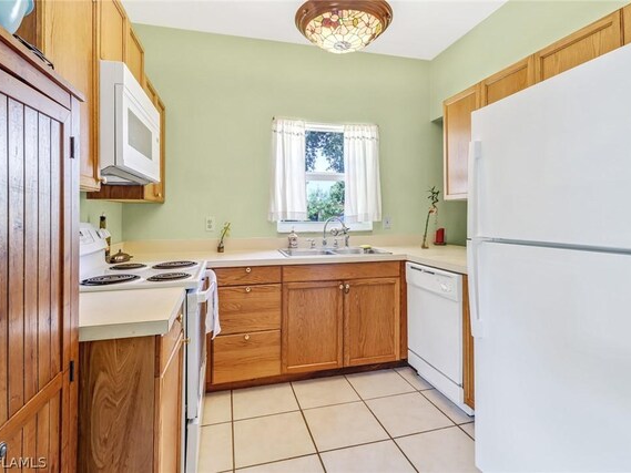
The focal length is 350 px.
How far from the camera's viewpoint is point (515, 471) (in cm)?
127

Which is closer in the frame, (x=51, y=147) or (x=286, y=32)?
(x=51, y=147)

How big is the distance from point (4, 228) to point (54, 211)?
0.55 ft

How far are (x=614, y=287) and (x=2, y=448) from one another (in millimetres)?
1385

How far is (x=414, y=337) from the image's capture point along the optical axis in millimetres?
2407

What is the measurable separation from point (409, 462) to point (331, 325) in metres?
0.95

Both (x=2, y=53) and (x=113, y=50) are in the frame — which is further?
(x=113, y=50)

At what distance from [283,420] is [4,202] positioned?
175 cm

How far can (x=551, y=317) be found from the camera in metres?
1.11

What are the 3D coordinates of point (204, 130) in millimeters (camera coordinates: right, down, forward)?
(-856, -824, 2699)

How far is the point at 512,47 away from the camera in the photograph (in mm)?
2285

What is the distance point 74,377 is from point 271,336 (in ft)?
4.84

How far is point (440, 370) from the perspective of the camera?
2.11 metres

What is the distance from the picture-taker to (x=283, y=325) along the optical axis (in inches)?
90.2

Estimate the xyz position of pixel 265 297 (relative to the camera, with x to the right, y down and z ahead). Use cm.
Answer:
(-32, 40, 225)

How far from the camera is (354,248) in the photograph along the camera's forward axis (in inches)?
113

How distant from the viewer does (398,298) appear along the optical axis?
2.47 metres

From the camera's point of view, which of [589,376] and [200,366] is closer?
[589,376]

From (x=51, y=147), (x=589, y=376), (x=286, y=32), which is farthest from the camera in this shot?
(x=286, y=32)

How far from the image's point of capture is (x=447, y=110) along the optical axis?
8.63ft

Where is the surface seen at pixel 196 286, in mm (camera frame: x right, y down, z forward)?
(-510, 215, 1504)

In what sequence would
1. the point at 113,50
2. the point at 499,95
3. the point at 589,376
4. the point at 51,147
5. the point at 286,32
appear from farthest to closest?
1. the point at 286,32
2. the point at 499,95
3. the point at 113,50
4. the point at 589,376
5. the point at 51,147

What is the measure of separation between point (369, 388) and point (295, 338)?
586 millimetres
